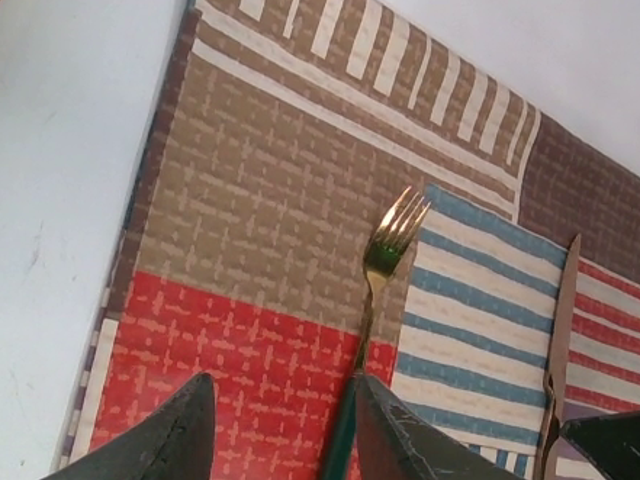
Prompt: If the gold knife at pixel [556, 364] stays put and the fork at pixel [398, 226] is nudged sideways toward it, is the fork at pixel [398, 226] nudged right or left?
Response: Right

Prompt: To make space for a caption beside the fork at pixel [398, 226], away from the gold knife at pixel [556, 364], should the image be padded on the right or left edge?
Response: Left

Prompt: If the photo is trimmed a little at a time from the bottom, which of the gold knife at pixel [556, 364] or the fork at pixel [398, 226] gets cut off first?
Response: The gold knife

Prompt: If this picture were rotated 90 degrees counterclockwise, which of the fork at pixel [398, 226] or the gold knife at pixel [556, 364] would be further left?
Response: The fork

